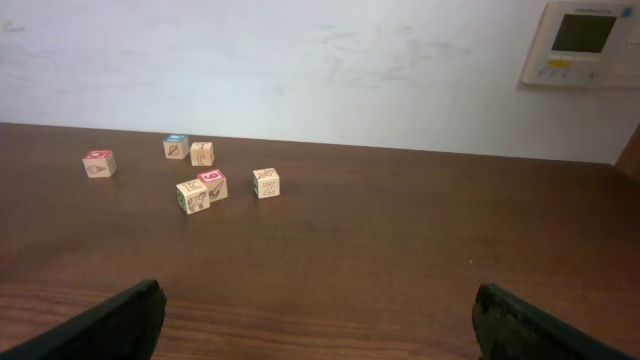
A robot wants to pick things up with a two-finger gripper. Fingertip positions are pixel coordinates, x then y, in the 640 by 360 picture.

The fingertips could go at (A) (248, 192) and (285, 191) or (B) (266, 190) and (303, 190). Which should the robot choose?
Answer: A

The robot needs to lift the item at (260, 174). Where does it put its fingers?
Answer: [[246, 187], [286, 190]]

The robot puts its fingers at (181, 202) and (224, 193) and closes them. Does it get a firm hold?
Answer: No

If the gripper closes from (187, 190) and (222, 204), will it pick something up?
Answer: Yes

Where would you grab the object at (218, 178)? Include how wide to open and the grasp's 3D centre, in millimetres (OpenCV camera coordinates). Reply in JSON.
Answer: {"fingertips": [[169, 203], [234, 192]], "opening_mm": 84, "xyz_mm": [-153, 26, 437]}

